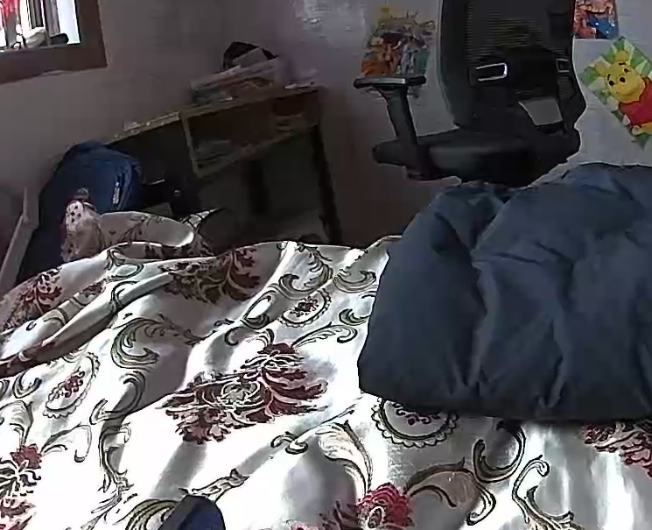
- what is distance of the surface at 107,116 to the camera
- 1.405 meters
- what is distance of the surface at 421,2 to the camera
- 1.888 meters
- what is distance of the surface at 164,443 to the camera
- 0.411 meters
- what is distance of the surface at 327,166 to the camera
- 2.191 meters
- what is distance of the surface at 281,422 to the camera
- 0.430 meters
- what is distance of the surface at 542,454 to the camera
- 0.331 meters
